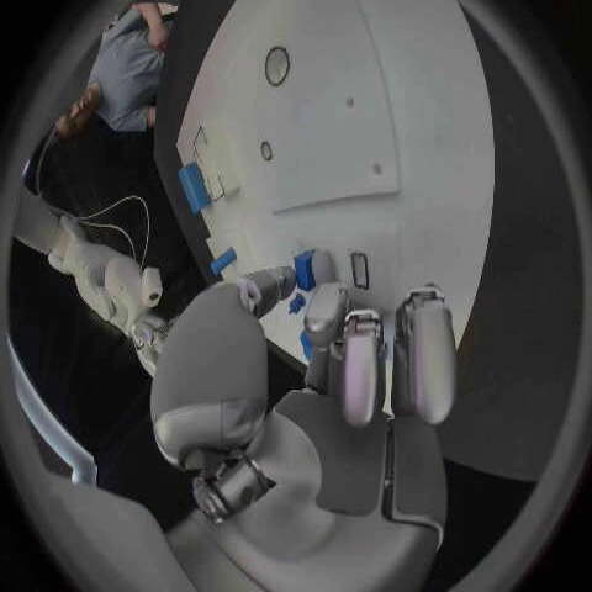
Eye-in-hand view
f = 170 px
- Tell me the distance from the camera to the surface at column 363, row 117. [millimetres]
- 62 mm
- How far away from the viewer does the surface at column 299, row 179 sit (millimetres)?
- 106 mm
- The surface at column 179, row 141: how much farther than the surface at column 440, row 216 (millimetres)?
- 129 mm
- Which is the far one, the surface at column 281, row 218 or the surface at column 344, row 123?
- the surface at column 281, row 218
